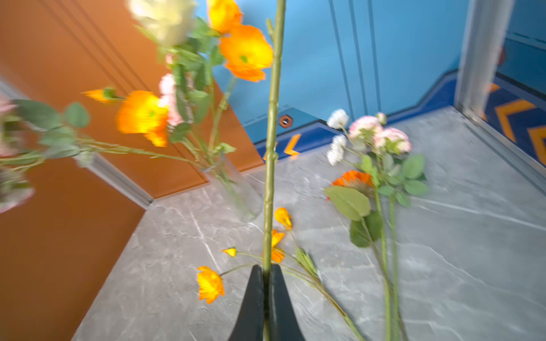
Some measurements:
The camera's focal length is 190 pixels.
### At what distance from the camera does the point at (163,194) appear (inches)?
Somewhere near 35.3 in.

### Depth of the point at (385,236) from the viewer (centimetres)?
The camera is 36.3 cm from the point at (385,236).

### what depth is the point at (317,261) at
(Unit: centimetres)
Looks like 39.0 cm.

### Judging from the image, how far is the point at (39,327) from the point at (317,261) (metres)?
About 0.813 m.

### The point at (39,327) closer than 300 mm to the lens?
No.

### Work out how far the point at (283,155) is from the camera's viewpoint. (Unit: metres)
It's about 0.685 m away.

